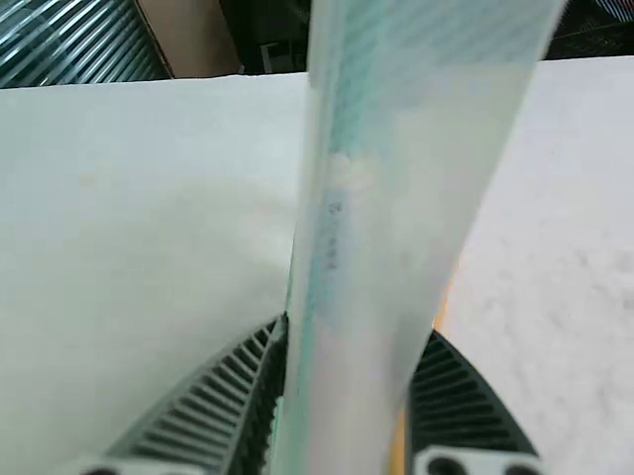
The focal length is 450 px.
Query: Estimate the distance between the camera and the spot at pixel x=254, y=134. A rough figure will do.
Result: I'd say 15 inches.
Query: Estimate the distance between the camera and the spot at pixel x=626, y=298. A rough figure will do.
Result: I'd say 9 inches.
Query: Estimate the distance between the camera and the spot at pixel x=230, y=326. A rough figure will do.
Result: I'd say 10 inches.
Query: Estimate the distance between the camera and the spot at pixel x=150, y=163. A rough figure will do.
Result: I'd say 15 inches.
